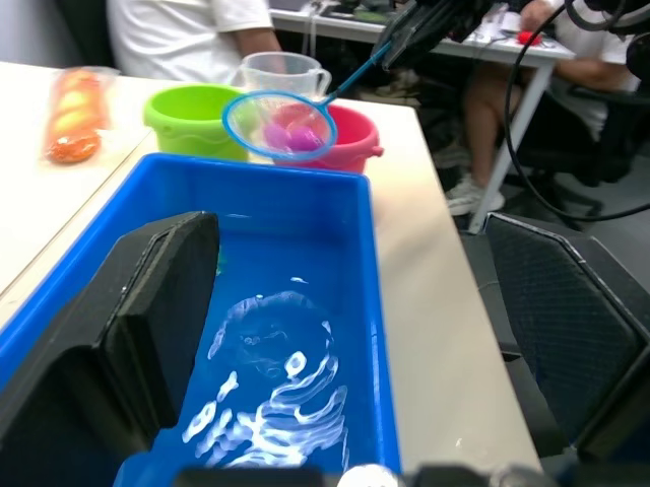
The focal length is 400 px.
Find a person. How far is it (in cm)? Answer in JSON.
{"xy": [193, 30], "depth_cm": 89.8}
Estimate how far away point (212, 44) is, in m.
0.922
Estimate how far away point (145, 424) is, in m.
0.066
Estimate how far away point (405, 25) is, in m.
0.300
